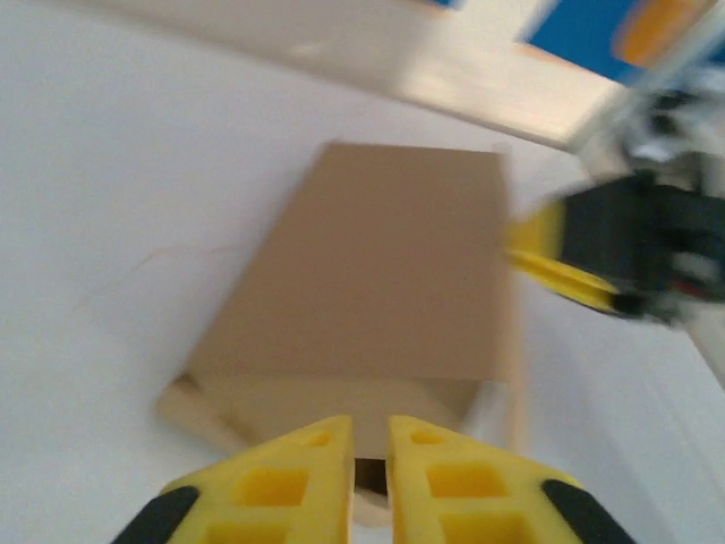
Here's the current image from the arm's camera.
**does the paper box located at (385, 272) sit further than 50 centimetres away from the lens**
no

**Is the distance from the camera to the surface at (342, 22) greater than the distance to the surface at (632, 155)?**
yes

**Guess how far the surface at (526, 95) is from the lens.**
Looks like 71.4 centimetres.

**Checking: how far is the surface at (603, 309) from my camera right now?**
I'd estimate 27.1 centimetres.

